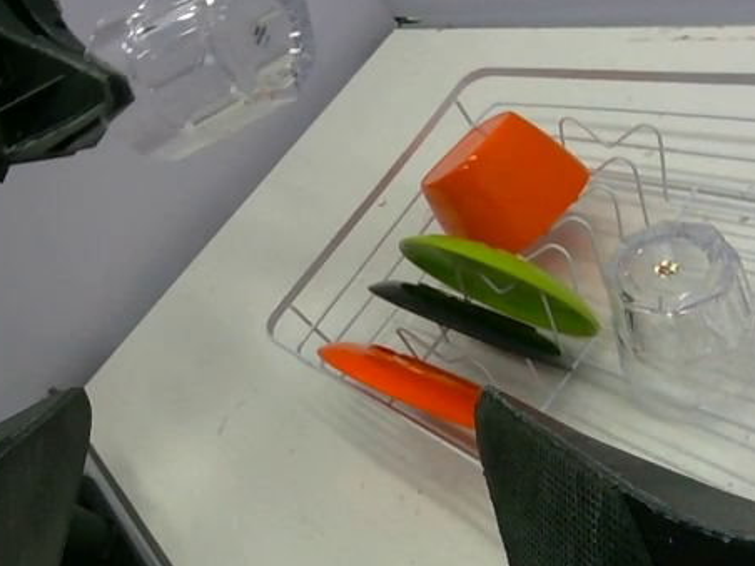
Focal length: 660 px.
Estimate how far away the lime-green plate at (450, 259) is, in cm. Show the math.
Real size ≈ 13.5 cm
Opposite edges: (409, 237), (599, 326)
Apparent size = √((599 − 409)² + (326 − 237)²) = 210 px
Depth = focal length × real size ÷ apparent size = 660 × 13.5 ÷ 210 = 42.4 cm
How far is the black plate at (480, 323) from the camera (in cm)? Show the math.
Real size ≈ 12.7 cm
Opposite edges: (379, 282), (558, 355)
Apparent size = √((558 − 379)² + (355 − 282)²) = 193 px
Depth = focal length × real size ÷ apparent size = 660 × 12.7 ÷ 193 = 43.4 cm
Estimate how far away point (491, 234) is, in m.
0.484
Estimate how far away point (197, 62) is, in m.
0.281
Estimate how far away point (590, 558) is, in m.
0.091
